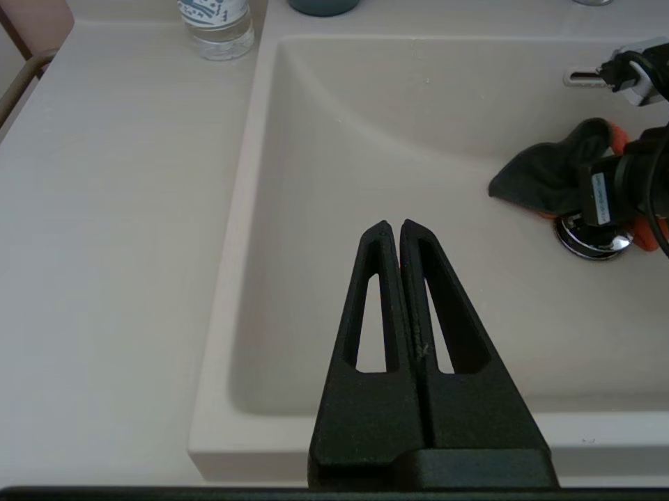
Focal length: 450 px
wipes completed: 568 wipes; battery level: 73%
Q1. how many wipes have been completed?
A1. 568 wipes

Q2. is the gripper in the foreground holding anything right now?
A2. no, there's nothing held in the gripper.

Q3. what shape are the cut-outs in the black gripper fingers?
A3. they're long, narrow and roughly triangular.

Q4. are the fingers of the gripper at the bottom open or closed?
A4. the gripper looks closed, with its fingertips almost together.

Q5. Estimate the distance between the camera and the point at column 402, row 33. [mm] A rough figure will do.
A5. Around 410 mm.

